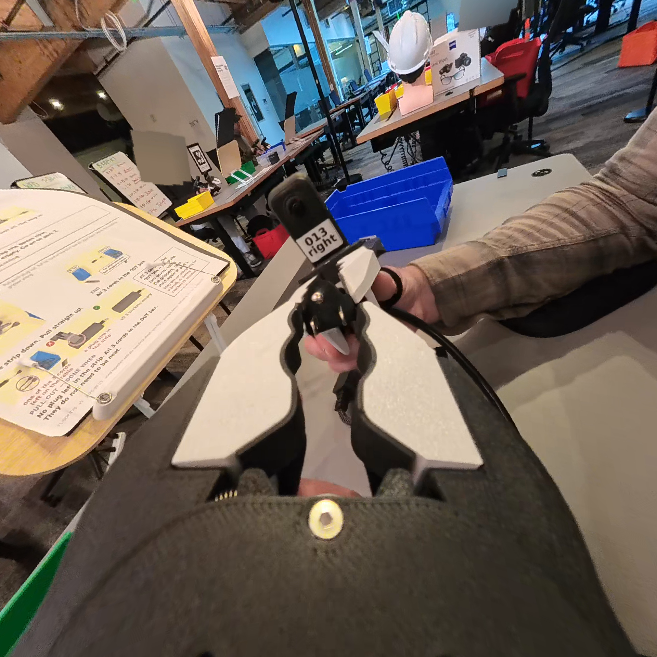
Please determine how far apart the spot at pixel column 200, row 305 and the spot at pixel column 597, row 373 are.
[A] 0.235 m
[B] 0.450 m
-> [B] 0.450 m
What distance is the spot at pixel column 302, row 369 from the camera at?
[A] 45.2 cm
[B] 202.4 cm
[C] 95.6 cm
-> [A] 45.2 cm
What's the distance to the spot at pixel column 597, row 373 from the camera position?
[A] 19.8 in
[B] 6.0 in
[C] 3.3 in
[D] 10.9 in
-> [D] 10.9 in
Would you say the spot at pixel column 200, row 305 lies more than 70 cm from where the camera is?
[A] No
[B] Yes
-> [A] No
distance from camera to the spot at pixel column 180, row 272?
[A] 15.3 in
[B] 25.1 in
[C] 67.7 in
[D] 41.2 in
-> [A] 15.3 in
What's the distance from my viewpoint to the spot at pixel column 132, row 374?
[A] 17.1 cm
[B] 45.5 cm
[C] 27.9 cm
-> [C] 27.9 cm
